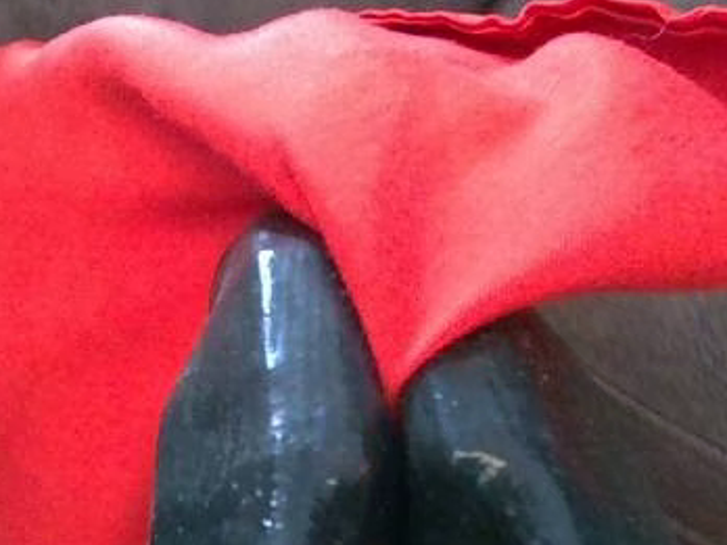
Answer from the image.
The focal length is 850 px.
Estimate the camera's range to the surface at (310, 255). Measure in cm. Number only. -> 6.5
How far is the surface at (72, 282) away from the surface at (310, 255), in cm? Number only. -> 5.9
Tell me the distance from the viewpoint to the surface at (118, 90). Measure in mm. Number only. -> 105
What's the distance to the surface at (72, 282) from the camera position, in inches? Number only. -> 4.4
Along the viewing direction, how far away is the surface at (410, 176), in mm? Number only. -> 70
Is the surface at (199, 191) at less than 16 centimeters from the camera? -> yes
